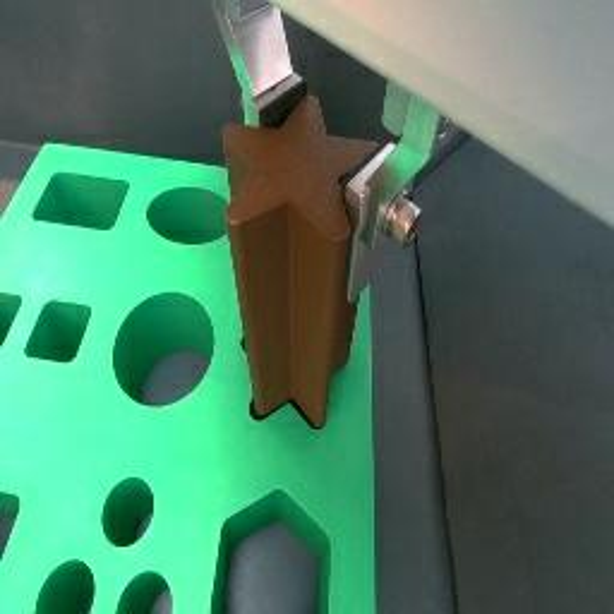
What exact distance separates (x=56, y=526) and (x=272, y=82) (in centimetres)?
16.6

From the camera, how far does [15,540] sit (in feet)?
0.512

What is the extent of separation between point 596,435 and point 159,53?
33.5 cm

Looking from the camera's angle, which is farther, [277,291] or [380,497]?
[380,497]

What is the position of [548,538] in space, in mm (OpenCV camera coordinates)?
(119, 83, 178)

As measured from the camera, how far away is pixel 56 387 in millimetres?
185

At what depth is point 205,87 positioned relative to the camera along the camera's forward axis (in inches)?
11.78

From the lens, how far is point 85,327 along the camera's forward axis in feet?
0.717

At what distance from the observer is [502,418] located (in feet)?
0.695

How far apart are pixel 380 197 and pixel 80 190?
232 millimetres

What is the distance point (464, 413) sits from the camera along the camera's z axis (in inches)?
9.01

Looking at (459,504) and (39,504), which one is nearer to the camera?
(39,504)

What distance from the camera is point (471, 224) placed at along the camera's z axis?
0.896ft

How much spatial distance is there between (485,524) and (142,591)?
17.4 centimetres

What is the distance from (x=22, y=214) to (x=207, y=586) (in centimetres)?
20.3

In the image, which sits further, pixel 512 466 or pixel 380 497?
pixel 380 497

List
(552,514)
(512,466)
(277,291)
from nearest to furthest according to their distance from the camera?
(277,291) → (552,514) → (512,466)

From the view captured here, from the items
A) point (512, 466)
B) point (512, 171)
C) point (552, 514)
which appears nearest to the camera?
point (552, 514)

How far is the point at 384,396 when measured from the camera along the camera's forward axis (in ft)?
0.825

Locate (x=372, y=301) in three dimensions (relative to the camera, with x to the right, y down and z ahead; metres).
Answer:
(0.055, -0.003, 0.284)

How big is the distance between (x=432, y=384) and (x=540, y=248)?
0.092 metres

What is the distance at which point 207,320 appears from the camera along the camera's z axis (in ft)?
0.711

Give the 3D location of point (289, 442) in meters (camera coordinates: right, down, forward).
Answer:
(-0.005, 0.050, 0.183)
